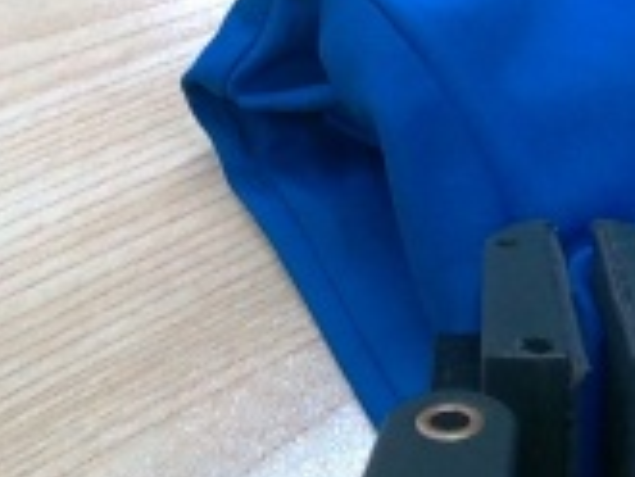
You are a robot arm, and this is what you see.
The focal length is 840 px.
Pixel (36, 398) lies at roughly 127 mm from the camera.
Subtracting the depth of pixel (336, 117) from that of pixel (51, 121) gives 28 mm.
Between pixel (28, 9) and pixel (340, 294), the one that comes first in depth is pixel (340, 294).
